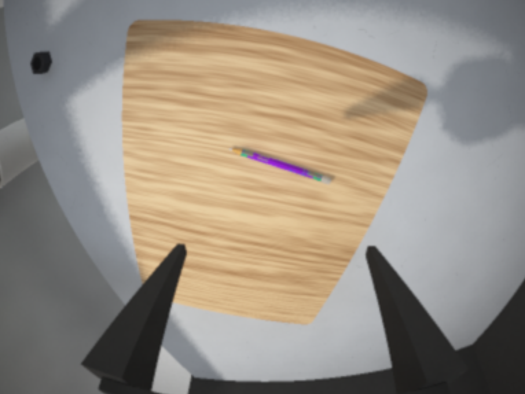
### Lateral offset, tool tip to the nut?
left by 25.2 cm

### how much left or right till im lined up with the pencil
right by 0.5 cm

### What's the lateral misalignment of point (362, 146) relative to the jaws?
right by 8.3 cm

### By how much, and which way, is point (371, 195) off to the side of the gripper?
right by 10.4 cm

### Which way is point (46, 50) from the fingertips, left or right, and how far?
left by 26.2 cm

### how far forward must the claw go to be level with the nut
12.2 cm

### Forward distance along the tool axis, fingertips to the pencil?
12.5 cm

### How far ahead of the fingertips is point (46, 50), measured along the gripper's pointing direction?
13.3 cm

